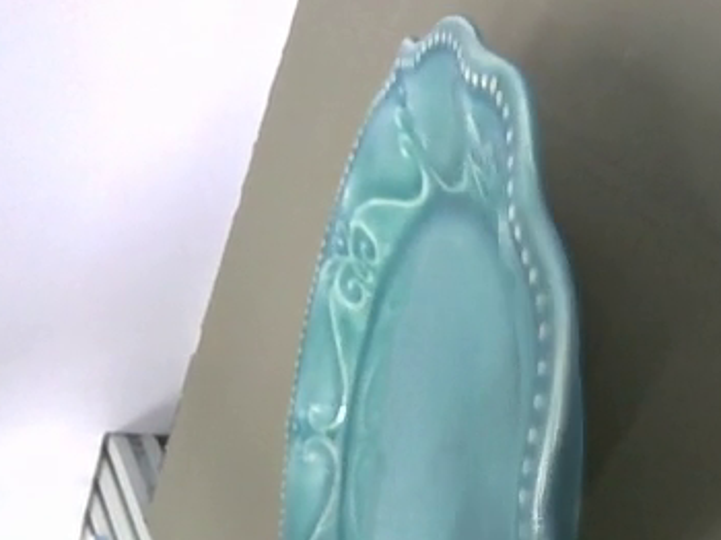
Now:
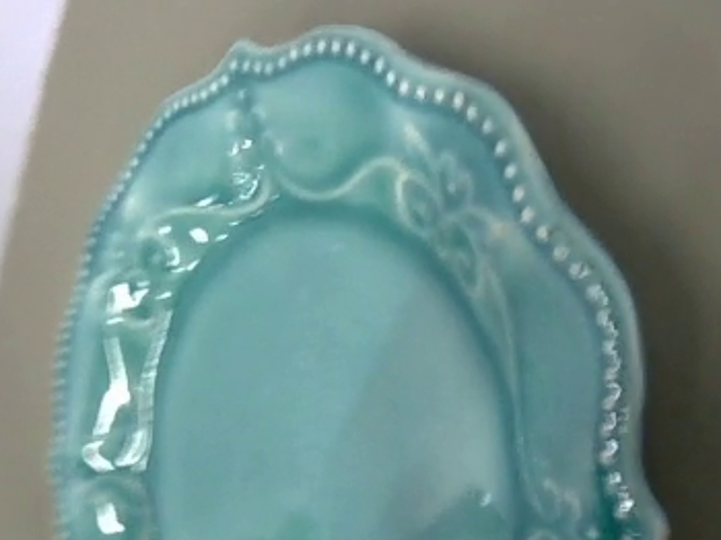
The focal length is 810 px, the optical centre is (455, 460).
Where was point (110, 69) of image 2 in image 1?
[327, 78]
